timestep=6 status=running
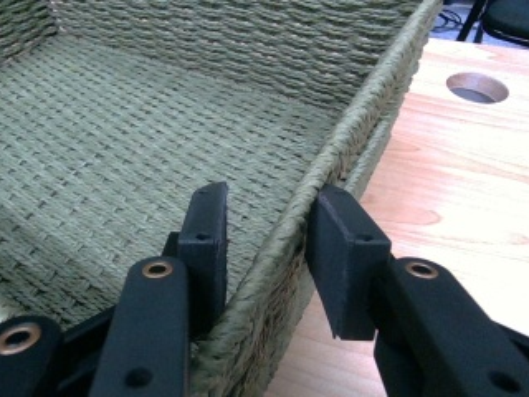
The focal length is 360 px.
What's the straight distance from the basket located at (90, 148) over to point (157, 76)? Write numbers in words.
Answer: ten centimetres
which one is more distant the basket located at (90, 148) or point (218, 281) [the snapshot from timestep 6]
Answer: the basket located at (90, 148)
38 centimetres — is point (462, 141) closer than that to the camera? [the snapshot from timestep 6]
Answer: yes
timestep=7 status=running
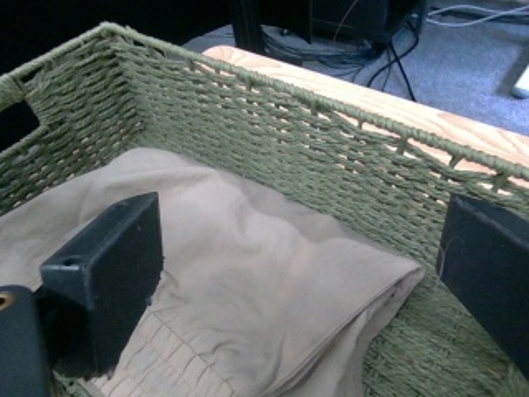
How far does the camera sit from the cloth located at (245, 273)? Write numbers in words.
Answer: twenty-six centimetres
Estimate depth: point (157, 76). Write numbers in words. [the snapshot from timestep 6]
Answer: thirty-one centimetres
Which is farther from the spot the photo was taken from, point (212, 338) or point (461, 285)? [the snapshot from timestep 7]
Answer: point (212, 338)
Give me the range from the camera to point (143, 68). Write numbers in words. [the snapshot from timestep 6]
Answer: thirty-two centimetres
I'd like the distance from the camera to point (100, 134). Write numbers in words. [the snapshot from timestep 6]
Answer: twenty-seven centimetres
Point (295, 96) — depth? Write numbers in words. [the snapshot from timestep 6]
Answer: twenty-nine centimetres
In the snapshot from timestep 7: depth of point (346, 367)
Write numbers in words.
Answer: eighteen centimetres
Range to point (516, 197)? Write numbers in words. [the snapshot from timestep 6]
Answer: twenty-five centimetres
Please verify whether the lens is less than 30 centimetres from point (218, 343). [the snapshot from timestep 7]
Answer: yes
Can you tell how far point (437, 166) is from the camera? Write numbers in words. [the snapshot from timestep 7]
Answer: nineteen centimetres
